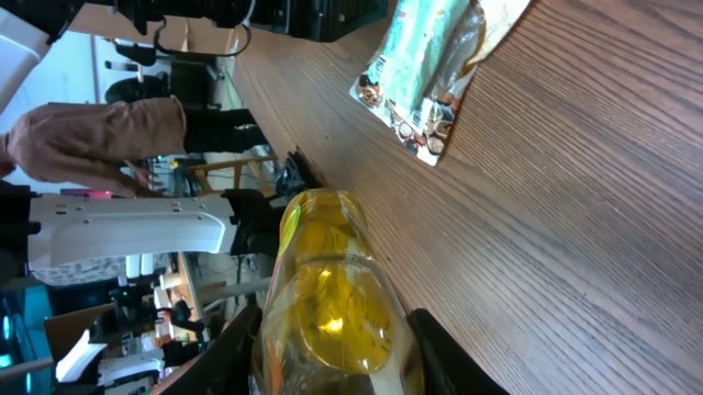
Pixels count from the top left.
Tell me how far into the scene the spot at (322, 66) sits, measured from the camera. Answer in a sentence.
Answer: It's about 56.9 cm away.
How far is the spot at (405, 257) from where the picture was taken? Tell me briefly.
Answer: About 43.5 cm from the camera.
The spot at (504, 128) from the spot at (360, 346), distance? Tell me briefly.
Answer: approx 29.6 cm
